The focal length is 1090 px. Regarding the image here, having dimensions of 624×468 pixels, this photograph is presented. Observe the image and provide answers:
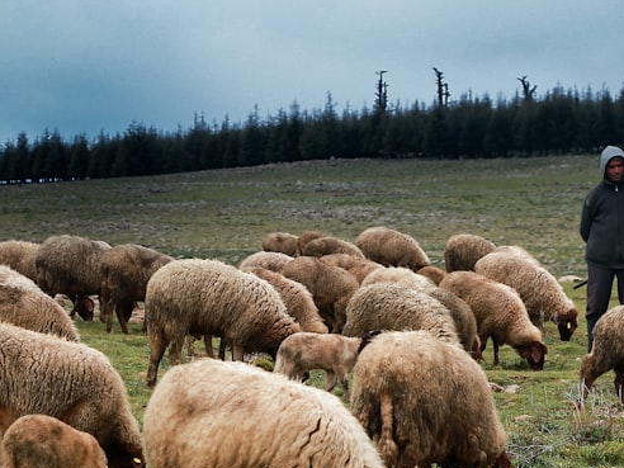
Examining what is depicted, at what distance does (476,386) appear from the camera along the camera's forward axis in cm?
998

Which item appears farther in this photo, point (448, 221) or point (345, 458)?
point (448, 221)

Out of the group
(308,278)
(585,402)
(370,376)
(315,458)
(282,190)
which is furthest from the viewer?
(282,190)

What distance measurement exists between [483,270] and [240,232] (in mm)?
30296

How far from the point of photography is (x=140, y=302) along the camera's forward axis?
84.5ft

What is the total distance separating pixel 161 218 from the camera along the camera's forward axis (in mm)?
60285

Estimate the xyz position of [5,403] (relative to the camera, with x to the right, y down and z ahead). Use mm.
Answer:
(-3071, 1705, 11031)

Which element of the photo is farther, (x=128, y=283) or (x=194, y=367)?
(x=128, y=283)

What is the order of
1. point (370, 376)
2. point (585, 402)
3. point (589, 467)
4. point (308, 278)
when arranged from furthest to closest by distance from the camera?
point (308, 278) > point (585, 402) > point (589, 467) > point (370, 376)

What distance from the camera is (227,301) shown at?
54.7 ft

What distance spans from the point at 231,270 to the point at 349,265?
6.70 m

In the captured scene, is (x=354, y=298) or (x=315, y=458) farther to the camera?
(x=354, y=298)

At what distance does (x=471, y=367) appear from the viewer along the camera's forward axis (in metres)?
10.2

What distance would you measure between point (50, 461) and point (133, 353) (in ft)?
35.8

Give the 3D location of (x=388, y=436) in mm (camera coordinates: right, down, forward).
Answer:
(663, 1751, 9436)

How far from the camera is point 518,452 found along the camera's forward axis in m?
12.6

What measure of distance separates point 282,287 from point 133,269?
4.92 m

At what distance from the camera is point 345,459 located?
736 centimetres

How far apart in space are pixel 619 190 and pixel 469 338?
3292 millimetres

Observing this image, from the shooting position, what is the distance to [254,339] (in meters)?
16.8

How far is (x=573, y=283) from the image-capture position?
33.3m

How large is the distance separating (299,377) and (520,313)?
5372mm

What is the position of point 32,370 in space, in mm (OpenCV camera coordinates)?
(-2814, 1379, 11065)
